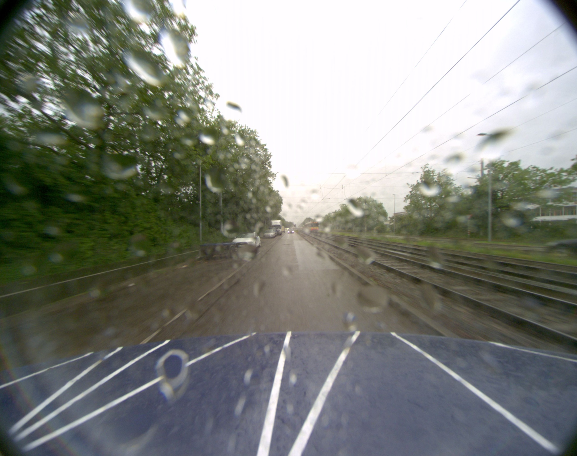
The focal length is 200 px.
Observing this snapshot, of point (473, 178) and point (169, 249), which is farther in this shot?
point (473, 178)

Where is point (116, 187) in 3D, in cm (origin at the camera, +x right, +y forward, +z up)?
(-913, 1069, 224)

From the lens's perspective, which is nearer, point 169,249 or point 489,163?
point 169,249

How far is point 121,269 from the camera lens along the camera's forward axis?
9.55 metres

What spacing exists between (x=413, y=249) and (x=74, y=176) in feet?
62.7

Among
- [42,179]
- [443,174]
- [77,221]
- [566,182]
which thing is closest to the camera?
[42,179]

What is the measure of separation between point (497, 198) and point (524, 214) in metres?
3.53

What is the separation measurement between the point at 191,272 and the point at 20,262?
5099mm

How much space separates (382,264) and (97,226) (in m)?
13.0

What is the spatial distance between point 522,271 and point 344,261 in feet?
19.9

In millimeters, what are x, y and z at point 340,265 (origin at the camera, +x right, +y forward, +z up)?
(2032, 8137, -1406)

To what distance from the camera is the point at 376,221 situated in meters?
76.6

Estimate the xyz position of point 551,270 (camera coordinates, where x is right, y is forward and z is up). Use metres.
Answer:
(9.08, 7.01, -1.40)

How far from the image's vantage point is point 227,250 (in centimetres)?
1114

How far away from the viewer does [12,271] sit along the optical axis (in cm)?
626

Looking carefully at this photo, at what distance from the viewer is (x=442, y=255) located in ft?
35.8

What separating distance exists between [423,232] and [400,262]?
127ft

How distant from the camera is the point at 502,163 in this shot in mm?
26485

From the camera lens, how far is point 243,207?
37089 mm

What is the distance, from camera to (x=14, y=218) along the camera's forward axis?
6458 millimetres

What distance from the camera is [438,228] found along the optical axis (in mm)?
37526

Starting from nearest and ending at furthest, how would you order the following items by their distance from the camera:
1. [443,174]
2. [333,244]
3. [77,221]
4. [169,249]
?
[77,221]
[169,249]
[333,244]
[443,174]

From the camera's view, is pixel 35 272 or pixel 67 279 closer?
pixel 35 272
